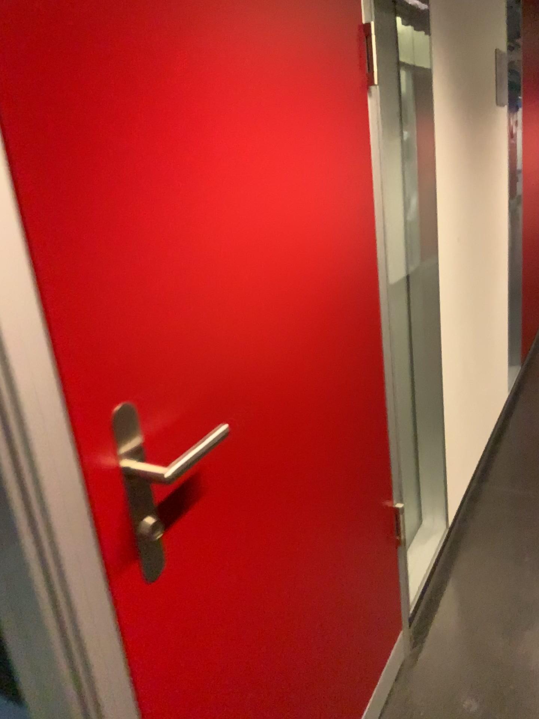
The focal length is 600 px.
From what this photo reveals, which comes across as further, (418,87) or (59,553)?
(418,87)

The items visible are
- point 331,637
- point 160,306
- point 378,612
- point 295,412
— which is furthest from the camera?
point 378,612

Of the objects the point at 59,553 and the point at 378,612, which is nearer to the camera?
the point at 59,553

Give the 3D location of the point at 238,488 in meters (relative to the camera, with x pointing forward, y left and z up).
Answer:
(0.92, 0.05, -0.21)

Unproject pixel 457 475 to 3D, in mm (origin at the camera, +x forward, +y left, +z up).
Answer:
(2238, -706, -459)

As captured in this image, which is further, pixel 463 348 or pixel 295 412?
pixel 463 348

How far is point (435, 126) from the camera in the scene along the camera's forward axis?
1.83 metres

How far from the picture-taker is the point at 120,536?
694mm

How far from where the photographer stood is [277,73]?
959 millimetres

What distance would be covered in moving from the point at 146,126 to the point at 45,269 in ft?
0.75

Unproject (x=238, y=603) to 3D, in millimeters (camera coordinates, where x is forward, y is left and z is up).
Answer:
(936, 46, -393)

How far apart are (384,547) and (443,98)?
138 cm

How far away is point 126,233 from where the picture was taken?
68 cm

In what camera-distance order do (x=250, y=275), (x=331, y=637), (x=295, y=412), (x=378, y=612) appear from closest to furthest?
(x=250, y=275), (x=295, y=412), (x=331, y=637), (x=378, y=612)

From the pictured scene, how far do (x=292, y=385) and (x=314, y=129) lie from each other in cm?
46

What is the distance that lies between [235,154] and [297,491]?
596mm

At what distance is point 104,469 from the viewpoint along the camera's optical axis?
26.3 inches

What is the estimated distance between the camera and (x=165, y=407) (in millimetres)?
755

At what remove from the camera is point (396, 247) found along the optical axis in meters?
1.83

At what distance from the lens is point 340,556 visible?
1286 mm

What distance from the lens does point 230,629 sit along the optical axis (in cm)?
92

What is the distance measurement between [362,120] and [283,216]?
433mm

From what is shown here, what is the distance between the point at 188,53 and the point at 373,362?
2.82 ft
